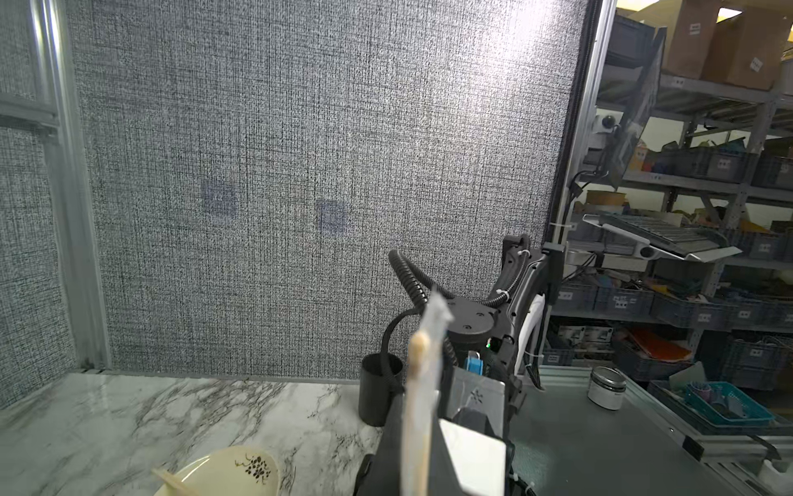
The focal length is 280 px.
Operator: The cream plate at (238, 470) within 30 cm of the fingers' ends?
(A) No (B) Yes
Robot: A
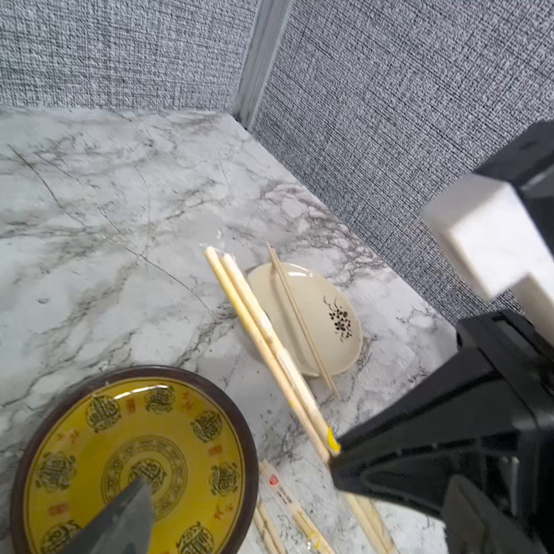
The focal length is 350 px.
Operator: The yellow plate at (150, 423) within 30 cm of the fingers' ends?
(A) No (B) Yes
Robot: B
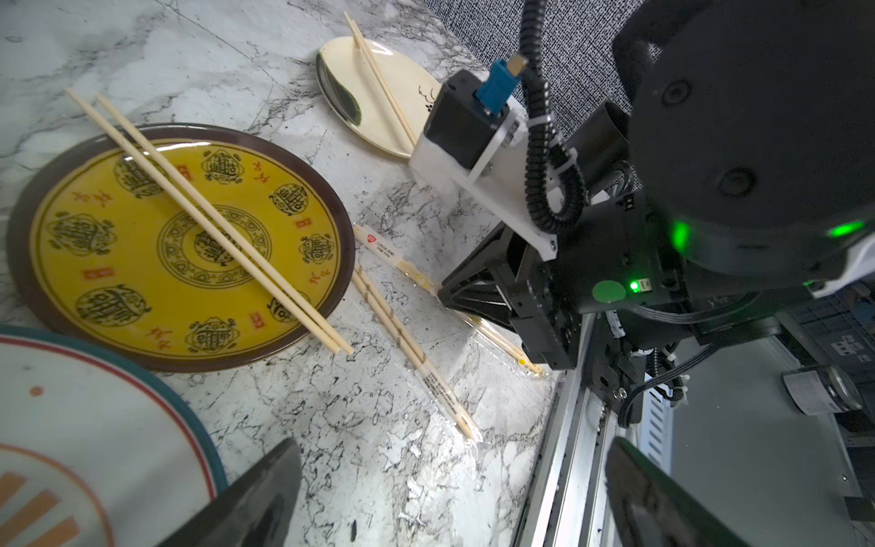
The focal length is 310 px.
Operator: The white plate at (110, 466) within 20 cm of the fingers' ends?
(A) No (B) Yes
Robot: B
